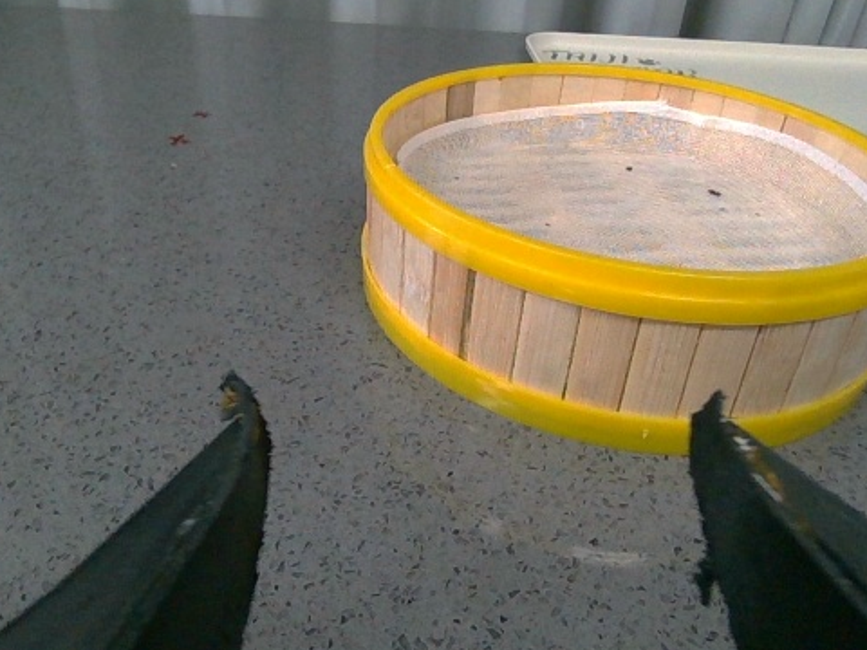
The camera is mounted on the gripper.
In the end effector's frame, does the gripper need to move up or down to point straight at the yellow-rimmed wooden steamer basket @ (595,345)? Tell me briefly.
It's down.

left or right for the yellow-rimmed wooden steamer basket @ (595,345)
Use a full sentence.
In the photo, the yellow-rimmed wooden steamer basket @ (595,345) is found to the right of the gripper.

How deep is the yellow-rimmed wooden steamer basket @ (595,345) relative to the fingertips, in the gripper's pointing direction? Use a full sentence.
To be level with the yellow-rimmed wooden steamer basket @ (595,345), the gripper must still advance 101 mm.

